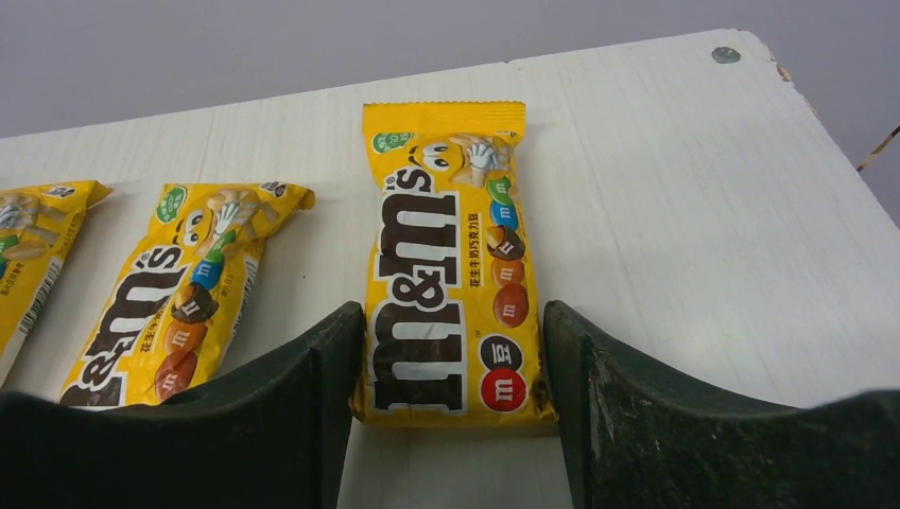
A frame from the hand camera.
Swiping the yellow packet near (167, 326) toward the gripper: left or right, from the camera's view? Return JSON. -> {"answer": "right"}
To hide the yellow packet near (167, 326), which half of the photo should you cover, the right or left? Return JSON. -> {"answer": "left"}
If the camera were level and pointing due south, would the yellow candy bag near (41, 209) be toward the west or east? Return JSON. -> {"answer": "east"}
